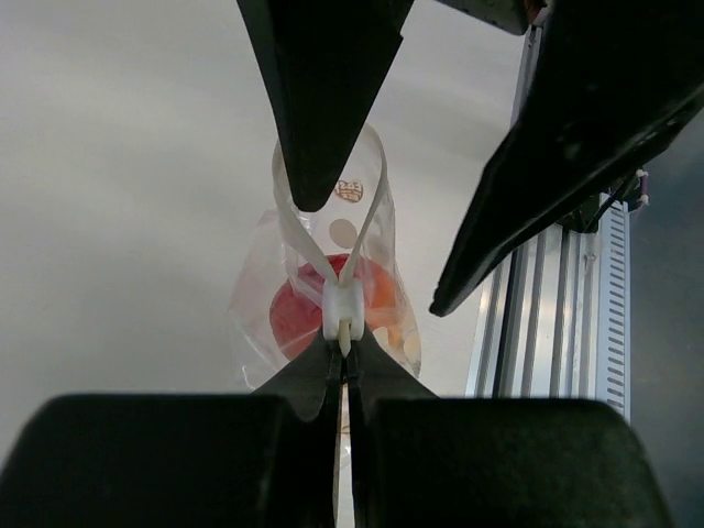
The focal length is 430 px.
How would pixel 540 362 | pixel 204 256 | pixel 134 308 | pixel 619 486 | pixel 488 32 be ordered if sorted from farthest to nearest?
pixel 488 32
pixel 540 362
pixel 204 256
pixel 134 308
pixel 619 486

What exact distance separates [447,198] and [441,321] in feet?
0.462

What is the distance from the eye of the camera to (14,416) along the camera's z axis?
0.297 metres

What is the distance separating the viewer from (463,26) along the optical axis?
1.953 ft

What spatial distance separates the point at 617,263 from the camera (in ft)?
1.602

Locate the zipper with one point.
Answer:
[308,248]

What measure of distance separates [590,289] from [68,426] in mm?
514

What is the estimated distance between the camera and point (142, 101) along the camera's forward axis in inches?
16.61

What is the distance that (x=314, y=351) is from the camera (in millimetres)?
105

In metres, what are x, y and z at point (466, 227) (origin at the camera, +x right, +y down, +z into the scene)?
(0.027, -0.010, 0.101)

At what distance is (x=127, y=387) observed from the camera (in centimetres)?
32.1

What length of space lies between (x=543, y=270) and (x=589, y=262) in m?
0.063

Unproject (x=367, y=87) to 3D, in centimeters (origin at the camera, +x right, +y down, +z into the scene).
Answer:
(0.5, -5.8, 13.6)

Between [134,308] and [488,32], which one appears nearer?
[134,308]

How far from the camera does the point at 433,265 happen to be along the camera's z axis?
0.429 meters

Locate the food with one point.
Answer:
(295, 317)

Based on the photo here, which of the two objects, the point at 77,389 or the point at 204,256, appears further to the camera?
the point at 204,256

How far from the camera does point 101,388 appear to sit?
317 millimetres

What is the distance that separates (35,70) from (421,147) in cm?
39.4
